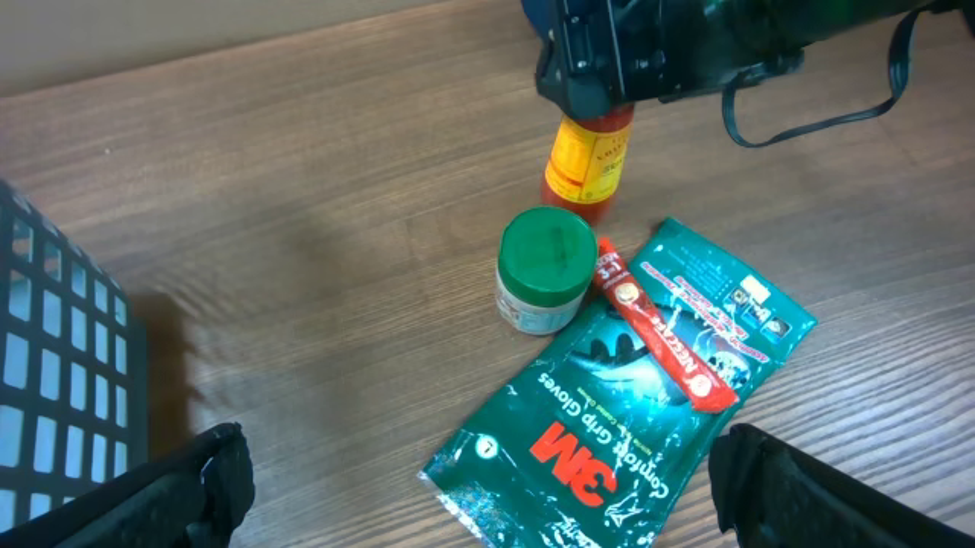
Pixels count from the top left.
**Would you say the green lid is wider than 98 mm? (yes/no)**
No.

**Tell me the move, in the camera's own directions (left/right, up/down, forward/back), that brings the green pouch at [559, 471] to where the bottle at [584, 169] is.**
22 mm to the right, 206 mm up and 32 mm forward.

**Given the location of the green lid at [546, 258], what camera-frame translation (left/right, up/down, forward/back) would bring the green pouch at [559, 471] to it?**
9 mm to the left, 141 mm up and 2 mm back.

